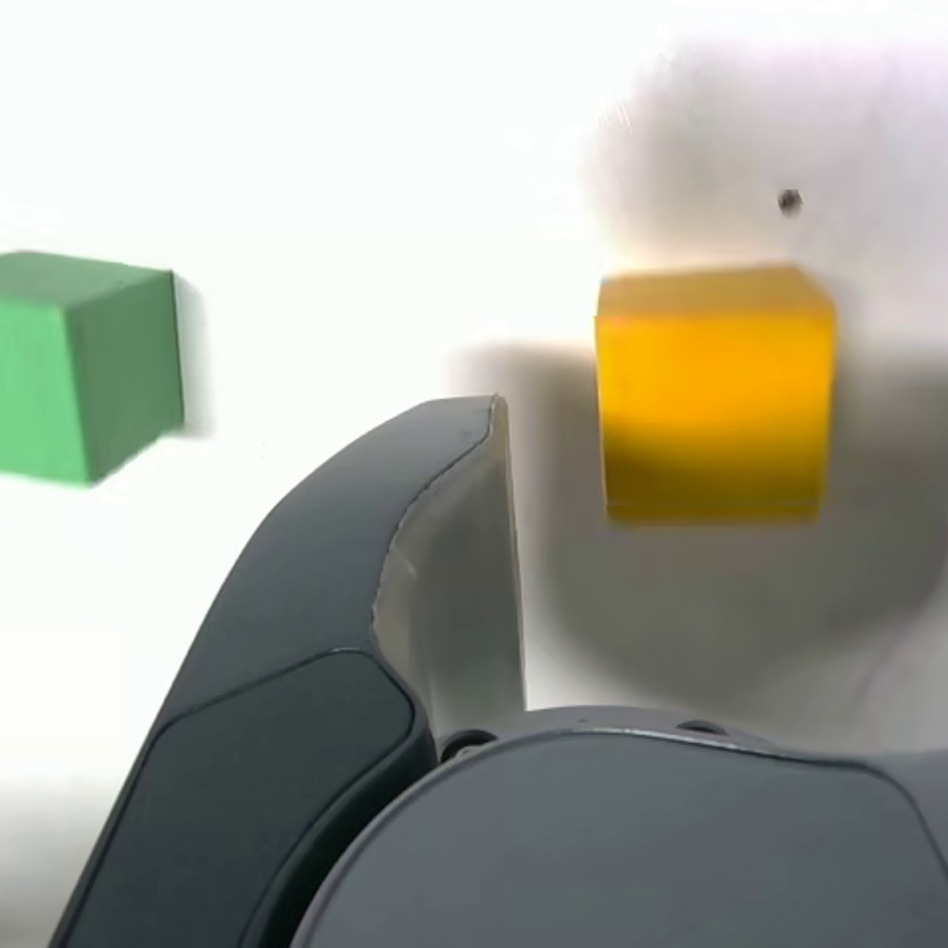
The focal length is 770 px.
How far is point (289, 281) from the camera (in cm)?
18.0
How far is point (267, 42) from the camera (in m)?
0.158
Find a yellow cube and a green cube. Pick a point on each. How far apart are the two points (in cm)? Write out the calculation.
Yellow cube: pixel (711, 356), depth ≈ 13.2 cm
Green cube: pixel (40, 356), depth ≈ 15.4 cm
Offset in the image plane ≈ 12.9 cm
Depth offset = 15.4 - 13.2 = 2.2 cm
Straight-line distance = √(offset in the image plane² + depth offset²) = √(12.9² + 2.2²) = 13.1 cm
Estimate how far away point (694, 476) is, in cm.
14.2
